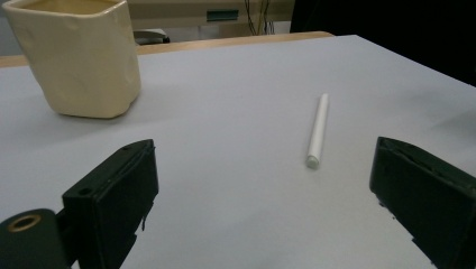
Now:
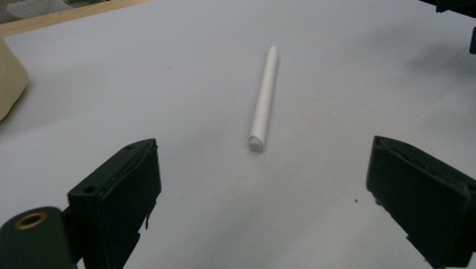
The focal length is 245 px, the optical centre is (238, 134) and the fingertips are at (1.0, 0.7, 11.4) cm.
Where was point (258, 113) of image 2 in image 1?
[314, 140]
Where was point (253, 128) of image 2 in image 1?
[310, 150]
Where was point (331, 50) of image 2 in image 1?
[373, 103]
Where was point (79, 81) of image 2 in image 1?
[174, 96]
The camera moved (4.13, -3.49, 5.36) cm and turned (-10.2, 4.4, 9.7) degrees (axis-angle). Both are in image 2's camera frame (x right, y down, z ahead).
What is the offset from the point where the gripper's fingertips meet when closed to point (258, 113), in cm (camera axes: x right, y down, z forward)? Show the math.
In image 1: (314, 140)
Lens distortion: small
Corrected for the turn = (314, 140) rotated by (10.2, -4.4, -9.7) degrees = (291, 85)
Parallax in x = 291 - 258 = 33 px
Pixels from centre = 291 - 238 = 53 px
Depth = (focal length * move right - pixels from centre * move ahead) / parallax = (245 * 4.13 - 53 * 5.36) / 33 = (1011.85 - 284.08) / 33 = 727.77 / 33 = 22.1 cm
Right of the camera = (x - centre x) * depth / focal length = (258 - 238) * 22.1 / 245 = 1.8 cm
Down from the camera = (y - centre y) * depth / focal length = (113 - 134) * 22.1 / 245 = -1.9 cm
From the fingertips = (right, down, depth) - fingertips = (1.8, -1.9, 22.1) - (1.0, 0.7, 11.4) = (0.8, -2.6, 10.7) cm
Would closing now pinch that exact spot? no
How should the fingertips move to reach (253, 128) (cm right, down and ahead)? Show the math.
In image 1: (310, 150)
Lens distortion: small
Corrected for the turn = (310, 150) rotated by (10.2, -4.4, -9.7) degrees = (288, 96)
Parallax in x = 288 - 253 = 35 px
Pixels from centre = 288 - 238 = 50 px
Depth = (focal length * move right - pixels from centre * move ahead) / parallax = (245 * 4.13 - 50 * 5.36) / 35 = (1011.85 - 268) / 35 = 743.85 / 35 = 21.3 cm
Right of the camera = (x - centre x) * depth / focal length = (253 - 238) * 21.3 / 245 = 1.3 cm
Down from the camera = (y - centre y) * depth / focal length = (128 - 134) * 21.3 / 245 = -0.5 cm
From the fingertips = (right, down, depth) - fingertips = (1.3, -0.5, 21.3) - (1.0, 0.7, 11.4) = (0.3, -1.2, 9.9) cm
Would closing now pinch that exact spot? no
